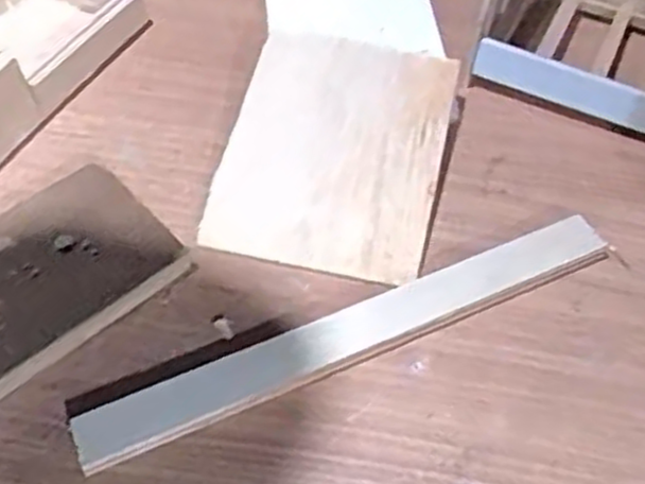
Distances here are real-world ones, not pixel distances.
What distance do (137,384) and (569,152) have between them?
313 millimetres

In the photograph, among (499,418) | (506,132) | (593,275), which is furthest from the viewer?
(506,132)

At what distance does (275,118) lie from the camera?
529mm

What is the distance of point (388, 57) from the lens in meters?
0.547

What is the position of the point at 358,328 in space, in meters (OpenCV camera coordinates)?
(0.020, 0.049, 0.467)

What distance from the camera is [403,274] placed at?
1.592 feet

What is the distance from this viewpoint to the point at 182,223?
50.3cm

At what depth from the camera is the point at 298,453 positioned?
0.425 meters

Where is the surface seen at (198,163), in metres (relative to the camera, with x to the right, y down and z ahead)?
(-0.079, -0.050, 0.531)

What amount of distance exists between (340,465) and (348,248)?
0.423 feet

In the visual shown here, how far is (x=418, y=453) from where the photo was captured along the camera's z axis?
1.404 ft

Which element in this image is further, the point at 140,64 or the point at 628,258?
the point at 140,64

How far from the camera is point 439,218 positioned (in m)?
0.522

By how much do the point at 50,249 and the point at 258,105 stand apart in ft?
0.526

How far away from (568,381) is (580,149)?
0.560 ft

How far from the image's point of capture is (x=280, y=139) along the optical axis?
1.708 feet

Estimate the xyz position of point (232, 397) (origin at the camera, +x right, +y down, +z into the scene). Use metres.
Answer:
(-0.047, 0.081, 0.434)

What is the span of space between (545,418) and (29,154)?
0.359m

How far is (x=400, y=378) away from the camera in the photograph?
453mm

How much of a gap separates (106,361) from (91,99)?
20.6 cm

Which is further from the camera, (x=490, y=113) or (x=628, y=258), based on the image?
(x=490, y=113)

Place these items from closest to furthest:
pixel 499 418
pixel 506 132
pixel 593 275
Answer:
pixel 499 418 < pixel 593 275 < pixel 506 132

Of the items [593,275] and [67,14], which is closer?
[593,275]
